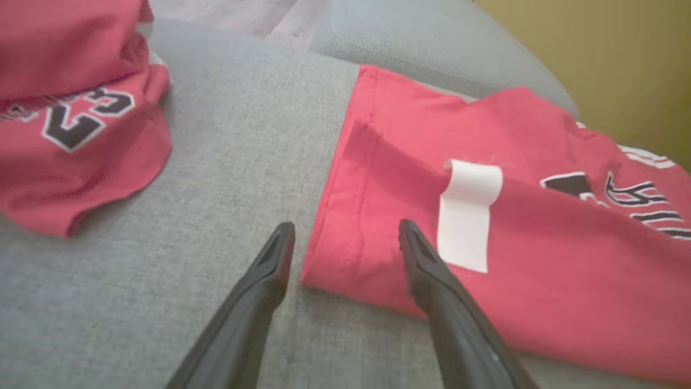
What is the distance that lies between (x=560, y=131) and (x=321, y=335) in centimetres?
22.1

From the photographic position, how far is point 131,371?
8.0 centimetres

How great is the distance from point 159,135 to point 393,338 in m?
0.14

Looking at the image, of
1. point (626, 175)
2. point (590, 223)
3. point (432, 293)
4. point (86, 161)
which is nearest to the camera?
point (432, 293)

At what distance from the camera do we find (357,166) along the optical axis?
0.468 feet

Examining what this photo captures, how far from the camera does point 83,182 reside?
0.343 ft

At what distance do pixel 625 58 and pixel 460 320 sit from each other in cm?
74.3

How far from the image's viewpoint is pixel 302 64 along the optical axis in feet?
0.81

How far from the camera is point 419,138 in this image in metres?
0.19

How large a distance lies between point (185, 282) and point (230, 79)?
0.16 metres

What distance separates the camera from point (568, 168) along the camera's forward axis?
172 millimetres

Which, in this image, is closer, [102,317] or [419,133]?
[102,317]

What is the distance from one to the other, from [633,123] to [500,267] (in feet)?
2.00

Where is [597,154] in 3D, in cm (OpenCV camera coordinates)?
(20.2, -4.1, 20.3)

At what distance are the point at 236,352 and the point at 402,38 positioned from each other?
52.1 cm

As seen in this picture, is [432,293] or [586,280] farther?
[586,280]

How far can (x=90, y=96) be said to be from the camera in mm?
109

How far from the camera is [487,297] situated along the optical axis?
10.9cm

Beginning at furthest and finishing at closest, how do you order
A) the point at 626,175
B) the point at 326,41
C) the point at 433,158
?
the point at 326,41 > the point at 626,175 > the point at 433,158

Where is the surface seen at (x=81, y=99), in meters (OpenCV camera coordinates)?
(-0.112, -0.045, 0.107)

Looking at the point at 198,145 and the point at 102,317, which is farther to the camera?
the point at 198,145

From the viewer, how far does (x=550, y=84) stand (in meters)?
0.52

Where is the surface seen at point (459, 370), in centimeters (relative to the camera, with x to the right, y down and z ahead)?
(2.7, 3.9, 6.1)
